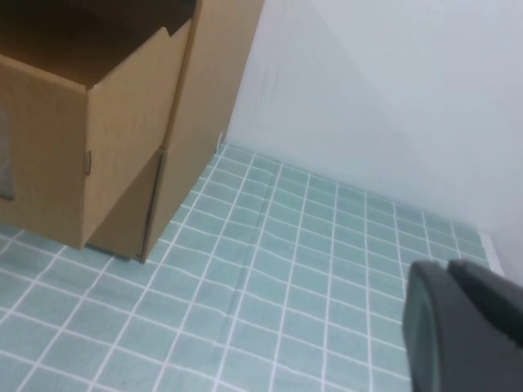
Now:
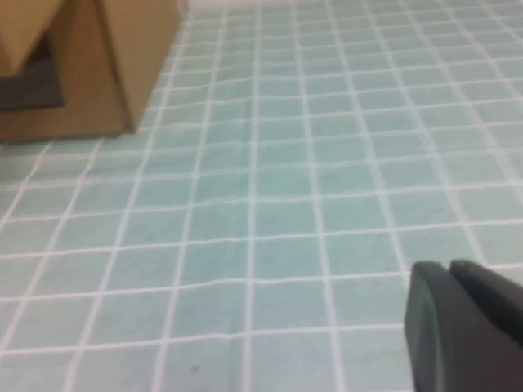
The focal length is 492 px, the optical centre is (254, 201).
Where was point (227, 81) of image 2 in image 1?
[232, 238]
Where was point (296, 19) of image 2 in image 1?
[305, 195]
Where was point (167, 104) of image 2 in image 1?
[177, 241]
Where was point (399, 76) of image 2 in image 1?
[365, 298]
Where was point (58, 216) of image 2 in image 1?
[56, 326]
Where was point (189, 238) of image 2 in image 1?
out of view
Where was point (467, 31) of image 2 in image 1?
hidden
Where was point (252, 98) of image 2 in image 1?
[246, 268]
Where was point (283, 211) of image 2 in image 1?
out of view
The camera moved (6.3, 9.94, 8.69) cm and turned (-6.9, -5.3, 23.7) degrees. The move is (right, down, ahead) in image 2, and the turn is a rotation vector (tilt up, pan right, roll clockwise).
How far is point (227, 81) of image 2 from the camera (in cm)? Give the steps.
Same point in image 1: (232, 238)
Lens distortion: small
Corrected for the turn = (232, 238) rotated by (6.9, 5.3, -23.7) degrees = (281, 177)
Parallax in y = 177 - 81 = 96 px
Pixels from centre = 177 - 201 = -24 px
Depth = (focal length * move down - pixels from centre * move ahead) / parallax = (492 * 9.94 - (-24) * 8.69) / 96 = (4890.48 - (-208.56)) / 96 = 5099.04 / 96 = 53.1 cm
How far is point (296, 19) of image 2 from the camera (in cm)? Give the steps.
Same point in image 1: (305, 195)
Lens distortion: small
Corrected for the turn = (305, 195) rotated by (6.9, 5.3, -23.7) degrees = (332, 106)
Parallax in y = 106 - 19 = 87 px
Pixels from centre = 106 - 201 = -95 px
Depth = (focal length * move down - pixels from centre * move ahead) / parallax = (492 * 9.94 - (-95) * 8.69) / 87 = (4890.48 - (-825.55)) / 87 = 5716.03 / 87 = 65.7 cm
